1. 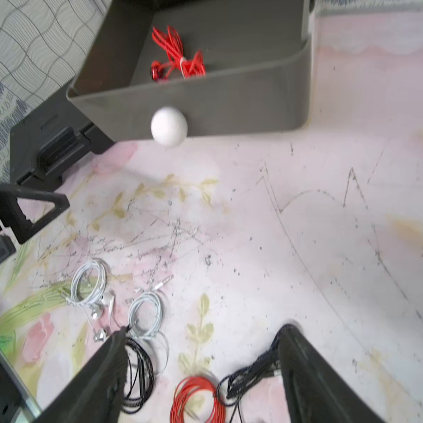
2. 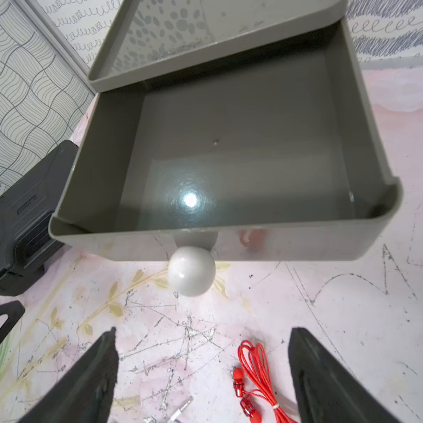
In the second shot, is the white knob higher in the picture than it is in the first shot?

No

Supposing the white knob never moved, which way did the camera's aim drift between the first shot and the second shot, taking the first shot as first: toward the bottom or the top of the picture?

The top

